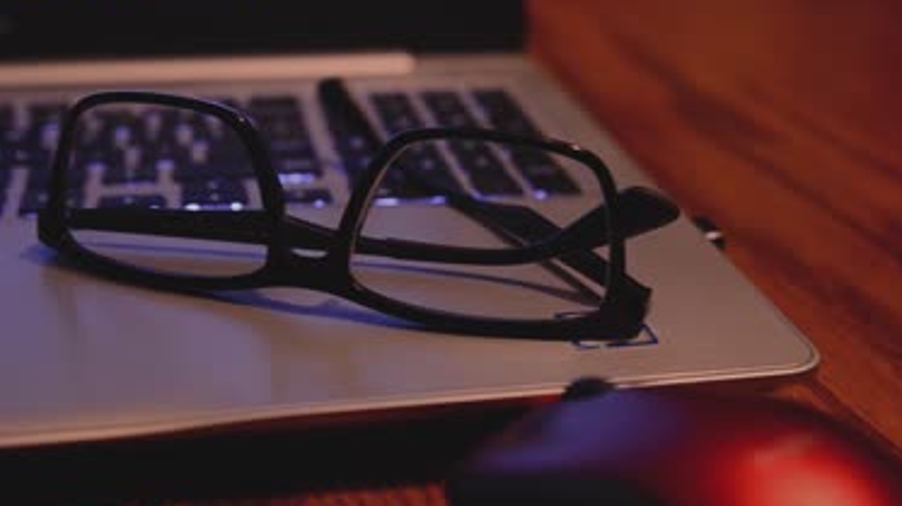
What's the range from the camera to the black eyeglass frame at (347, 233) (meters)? 0.379 m.
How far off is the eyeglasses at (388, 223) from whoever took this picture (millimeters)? 426 mm.
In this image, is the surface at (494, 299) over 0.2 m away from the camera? Yep.
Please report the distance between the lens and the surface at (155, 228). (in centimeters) 39.7 cm.
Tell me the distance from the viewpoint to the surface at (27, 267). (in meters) 0.389 m.
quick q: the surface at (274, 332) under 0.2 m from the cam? Nope.
